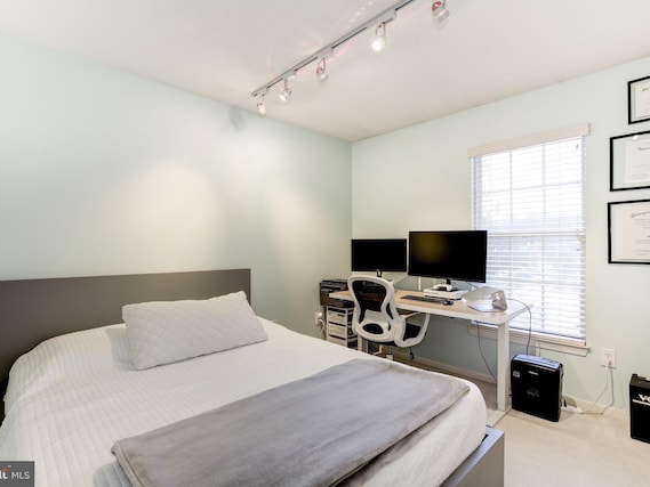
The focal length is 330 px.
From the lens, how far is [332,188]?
3835mm

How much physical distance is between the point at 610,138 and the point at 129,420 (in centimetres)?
328

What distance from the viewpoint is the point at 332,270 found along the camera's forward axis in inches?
150

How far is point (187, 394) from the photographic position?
4.76 ft

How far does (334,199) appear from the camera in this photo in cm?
385

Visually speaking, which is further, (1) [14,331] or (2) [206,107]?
(2) [206,107]

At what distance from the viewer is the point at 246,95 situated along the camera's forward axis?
2736 mm

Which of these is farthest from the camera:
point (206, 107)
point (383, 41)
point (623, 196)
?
point (206, 107)

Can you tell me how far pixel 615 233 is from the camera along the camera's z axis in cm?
235

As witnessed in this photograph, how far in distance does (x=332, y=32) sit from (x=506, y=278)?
93.7 inches

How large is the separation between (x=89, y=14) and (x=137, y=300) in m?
1.74

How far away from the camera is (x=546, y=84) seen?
8.54 ft

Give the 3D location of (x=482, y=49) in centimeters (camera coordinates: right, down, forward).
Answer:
(98, -122, 209)

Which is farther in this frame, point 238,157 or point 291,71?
point 238,157

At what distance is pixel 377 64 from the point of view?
226 centimetres

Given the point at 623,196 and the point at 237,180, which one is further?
the point at 237,180

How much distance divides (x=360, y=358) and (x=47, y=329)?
6.27 feet

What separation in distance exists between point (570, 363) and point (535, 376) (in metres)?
0.41

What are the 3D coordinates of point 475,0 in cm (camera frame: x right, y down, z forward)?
(75, -122, 167)

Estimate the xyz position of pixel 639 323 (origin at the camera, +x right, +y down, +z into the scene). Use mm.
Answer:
(2130, 542, 2282)

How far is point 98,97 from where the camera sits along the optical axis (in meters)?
2.24

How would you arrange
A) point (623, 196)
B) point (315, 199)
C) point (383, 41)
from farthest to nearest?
point (315, 199) → point (623, 196) → point (383, 41)

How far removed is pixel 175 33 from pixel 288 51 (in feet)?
2.19
